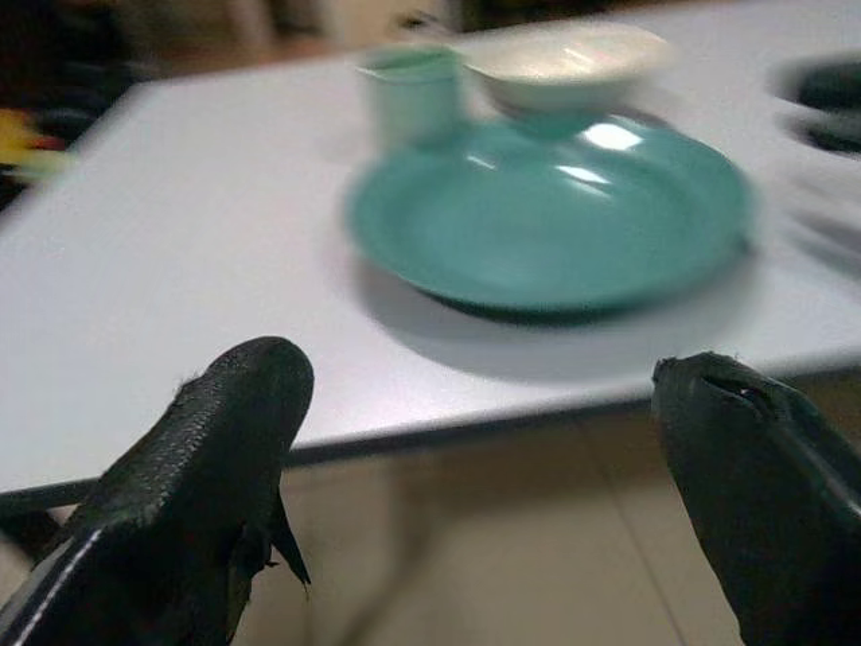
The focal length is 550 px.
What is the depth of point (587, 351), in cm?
26.7
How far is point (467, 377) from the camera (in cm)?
26.2
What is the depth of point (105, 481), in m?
0.062
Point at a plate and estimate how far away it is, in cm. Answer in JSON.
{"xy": [575, 211], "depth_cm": 36.3}
